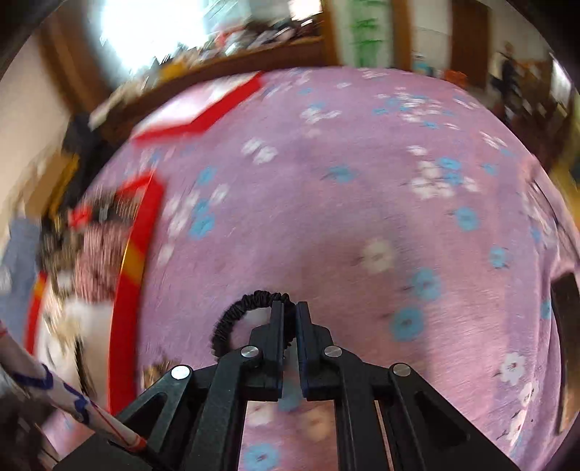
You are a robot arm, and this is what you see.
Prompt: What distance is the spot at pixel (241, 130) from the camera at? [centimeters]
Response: Along the camera's viewing axis, the spot at pixel (241, 130) is 28.7 centimeters out.

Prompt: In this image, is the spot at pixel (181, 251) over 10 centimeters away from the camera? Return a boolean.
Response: True

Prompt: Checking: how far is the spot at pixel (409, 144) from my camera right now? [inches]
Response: The spot at pixel (409, 144) lies at roughly 8.3 inches from the camera.

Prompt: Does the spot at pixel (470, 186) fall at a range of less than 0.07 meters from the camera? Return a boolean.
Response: False

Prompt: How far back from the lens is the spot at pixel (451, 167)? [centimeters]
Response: The spot at pixel (451, 167) is at a depth of 18.2 centimeters.

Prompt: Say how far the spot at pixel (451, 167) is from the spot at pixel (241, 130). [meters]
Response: Straight-line distance, the spot at pixel (451, 167) to the spot at pixel (241, 130): 0.280 meters.

